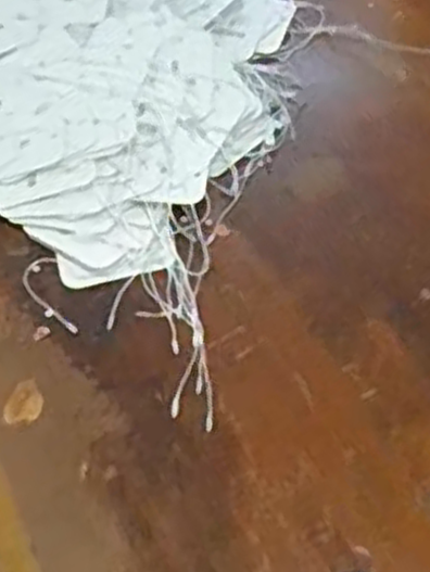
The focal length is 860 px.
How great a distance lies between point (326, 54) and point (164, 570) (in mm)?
401

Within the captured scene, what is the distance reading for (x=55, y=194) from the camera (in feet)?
1.741

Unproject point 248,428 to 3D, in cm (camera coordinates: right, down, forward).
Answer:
(1.6, 7.1, 44.9)

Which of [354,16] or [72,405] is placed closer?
[72,405]

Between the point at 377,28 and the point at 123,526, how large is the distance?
434mm

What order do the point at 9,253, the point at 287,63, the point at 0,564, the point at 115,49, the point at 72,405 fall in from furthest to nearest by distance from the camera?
the point at 287,63 > the point at 115,49 > the point at 9,253 > the point at 72,405 > the point at 0,564

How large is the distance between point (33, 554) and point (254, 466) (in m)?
0.112

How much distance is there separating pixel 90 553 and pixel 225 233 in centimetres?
20.6

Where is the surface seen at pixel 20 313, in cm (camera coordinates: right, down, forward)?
(-11.1, 1.5, 49.3)

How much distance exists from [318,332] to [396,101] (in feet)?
0.701

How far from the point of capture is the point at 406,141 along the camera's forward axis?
0.586m

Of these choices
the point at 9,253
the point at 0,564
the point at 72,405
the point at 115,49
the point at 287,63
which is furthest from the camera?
the point at 287,63

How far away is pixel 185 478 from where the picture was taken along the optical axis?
43.3 cm

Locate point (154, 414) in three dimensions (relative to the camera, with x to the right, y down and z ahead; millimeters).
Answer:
(-31, 65, 454)

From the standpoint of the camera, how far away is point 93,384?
463mm

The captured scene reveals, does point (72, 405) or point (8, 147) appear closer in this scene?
point (72, 405)

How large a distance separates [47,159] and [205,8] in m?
0.187

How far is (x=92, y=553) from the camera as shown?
41.0 centimetres

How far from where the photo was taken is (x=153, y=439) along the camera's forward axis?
1.464 ft

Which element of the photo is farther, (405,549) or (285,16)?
(285,16)

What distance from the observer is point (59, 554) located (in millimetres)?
408

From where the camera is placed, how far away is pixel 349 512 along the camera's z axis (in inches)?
16.61

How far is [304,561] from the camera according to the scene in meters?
0.409
